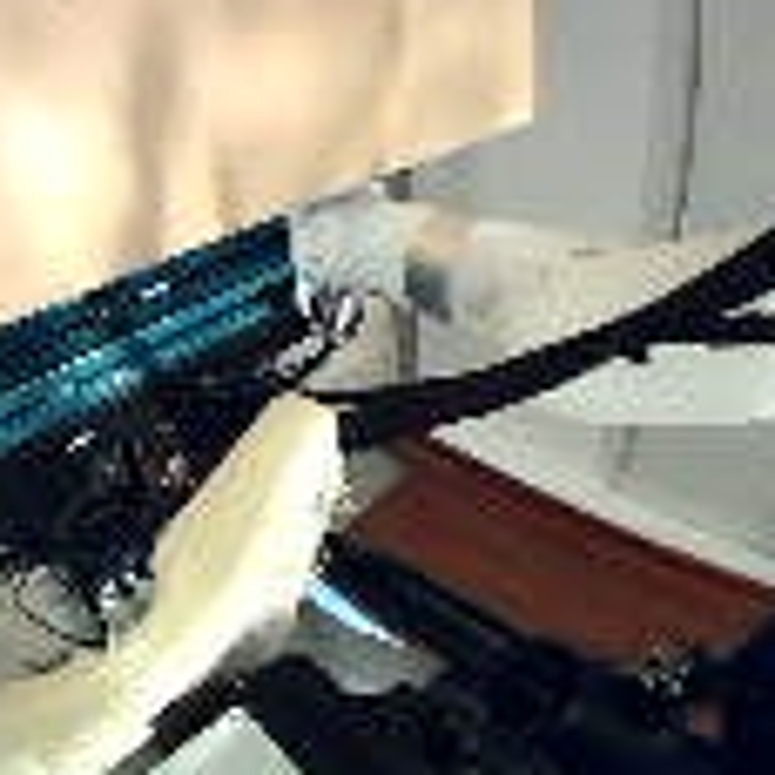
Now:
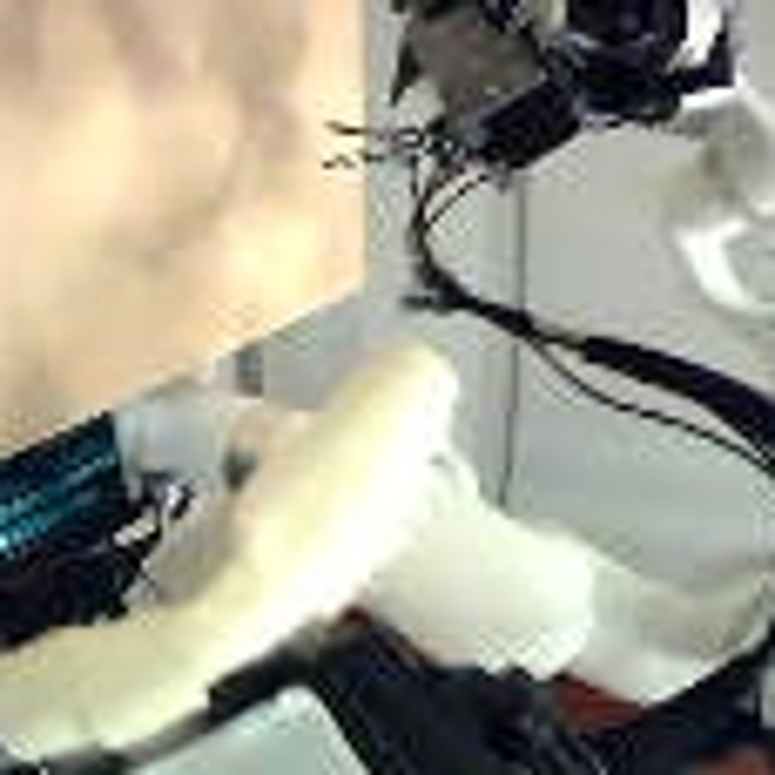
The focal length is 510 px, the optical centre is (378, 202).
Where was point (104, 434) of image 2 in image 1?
[278, 243]
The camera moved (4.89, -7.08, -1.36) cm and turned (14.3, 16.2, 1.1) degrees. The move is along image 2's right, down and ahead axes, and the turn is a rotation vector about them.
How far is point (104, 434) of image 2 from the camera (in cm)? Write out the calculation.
Same point in image 1: (278, 243)
Lens distortion: too large to triangulate
Estimated depth ≈ 43.5 cm
